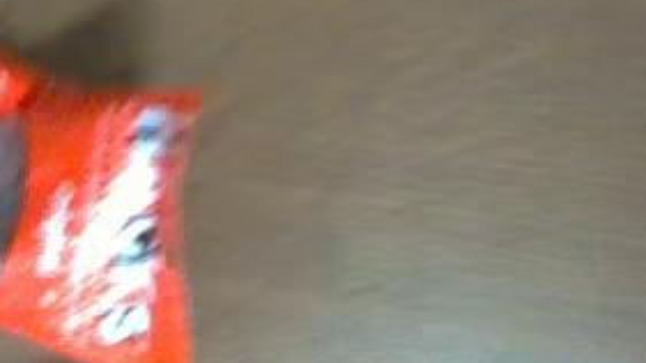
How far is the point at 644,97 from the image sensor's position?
0.31 metres

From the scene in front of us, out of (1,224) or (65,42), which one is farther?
(65,42)

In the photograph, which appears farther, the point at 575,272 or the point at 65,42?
the point at 575,272

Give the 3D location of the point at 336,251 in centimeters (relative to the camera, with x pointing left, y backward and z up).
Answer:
(-0.4, -29.3, -2.7)

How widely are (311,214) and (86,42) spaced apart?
0.360 ft

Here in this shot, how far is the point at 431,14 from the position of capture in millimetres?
294

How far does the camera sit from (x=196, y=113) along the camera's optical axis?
283 millimetres

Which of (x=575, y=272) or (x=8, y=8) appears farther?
(x=575, y=272)

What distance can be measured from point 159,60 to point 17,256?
91mm

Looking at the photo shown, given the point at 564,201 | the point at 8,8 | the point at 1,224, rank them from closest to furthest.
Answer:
1. the point at 1,224
2. the point at 8,8
3. the point at 564,201

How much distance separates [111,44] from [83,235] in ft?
0.26

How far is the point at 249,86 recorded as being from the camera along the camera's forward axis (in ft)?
0.94

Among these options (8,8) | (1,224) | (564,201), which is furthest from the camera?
(564,201)

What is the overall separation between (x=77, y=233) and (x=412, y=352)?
0.448 ft

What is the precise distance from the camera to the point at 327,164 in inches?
11.46

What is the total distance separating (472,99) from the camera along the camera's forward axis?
297 millimetres

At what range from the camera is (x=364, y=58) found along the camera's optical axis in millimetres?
291

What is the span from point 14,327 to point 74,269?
1.42 inches

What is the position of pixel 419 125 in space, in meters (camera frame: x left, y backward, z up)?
(-0.036, -0.295, 0.022)

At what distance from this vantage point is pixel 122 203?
0.792 feet

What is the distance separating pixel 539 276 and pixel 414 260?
0.155 feet

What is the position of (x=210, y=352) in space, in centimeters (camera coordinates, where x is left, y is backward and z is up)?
(4.4, -28.9, -6.6)

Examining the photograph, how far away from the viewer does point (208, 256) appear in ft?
0.94
